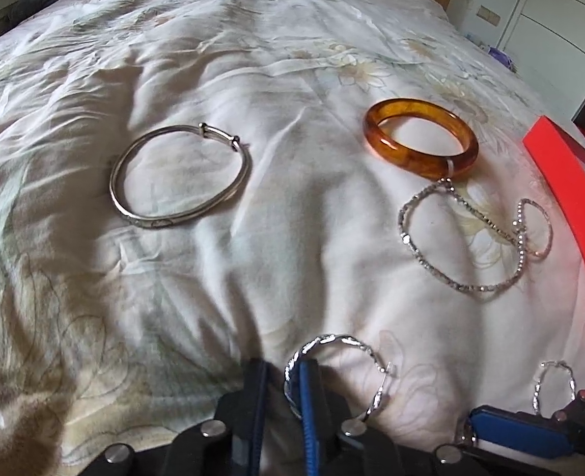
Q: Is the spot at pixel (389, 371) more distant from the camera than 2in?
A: Yep.
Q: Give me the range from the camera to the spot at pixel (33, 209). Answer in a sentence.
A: From the lens, the spot at pixel (33, 209) is about 9.8cm away.
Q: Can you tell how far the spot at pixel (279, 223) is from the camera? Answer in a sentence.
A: In this image, the depth of the spot at pixel (279, 223) is roughly 12.7cm.
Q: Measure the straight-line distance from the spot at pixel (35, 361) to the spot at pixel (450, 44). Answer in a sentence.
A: The vector from the spot at pixel (35, 361) to the spot at pixel (450, 44) has a length of 81.9cm.
